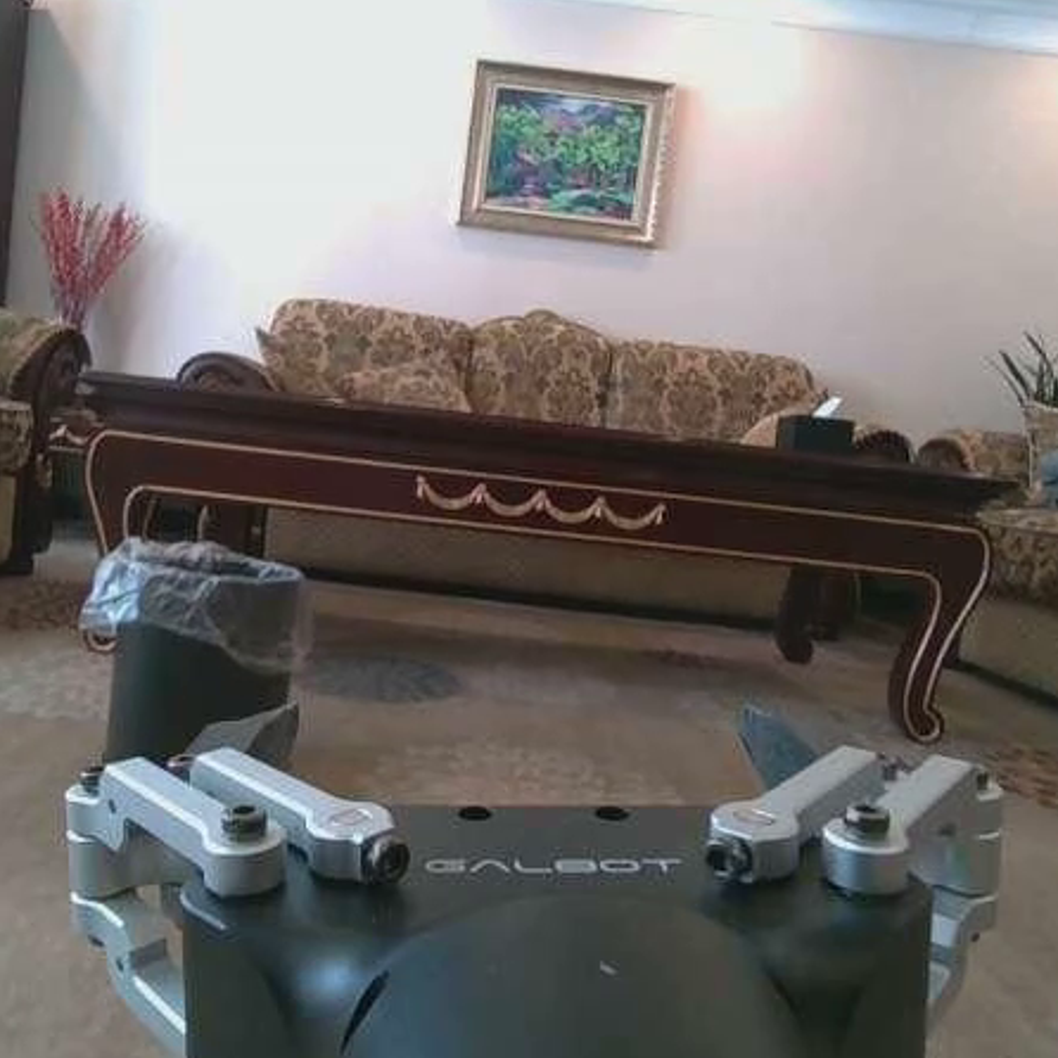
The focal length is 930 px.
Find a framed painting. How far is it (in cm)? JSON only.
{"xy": [568, 143], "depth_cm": 369.1}
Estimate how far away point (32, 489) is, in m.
2.333
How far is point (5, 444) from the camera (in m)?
2.067
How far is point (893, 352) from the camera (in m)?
3.724
